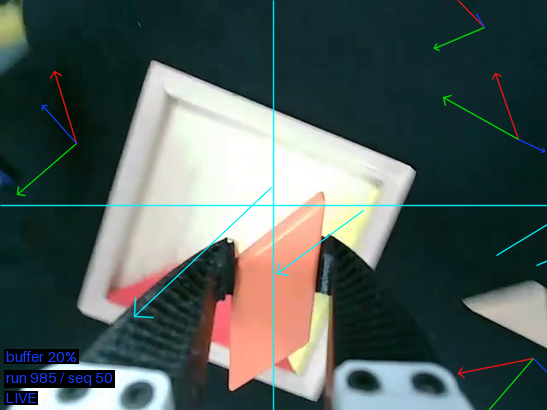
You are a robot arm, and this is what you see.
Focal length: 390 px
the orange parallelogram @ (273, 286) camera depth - 13.8 centimeters.
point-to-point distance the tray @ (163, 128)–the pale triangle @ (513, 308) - 18.7 centimeters.
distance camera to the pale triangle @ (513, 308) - 18.8 centimeters.
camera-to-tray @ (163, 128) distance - 17.6 centimeters.
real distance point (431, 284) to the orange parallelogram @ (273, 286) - 9.2 centimeters.
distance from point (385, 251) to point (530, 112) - 8.9 centimeters.
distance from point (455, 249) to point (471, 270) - 1.3 centimeters.
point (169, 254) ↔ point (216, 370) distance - 6.5 centimeters.
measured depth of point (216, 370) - 19.8 centimeters.
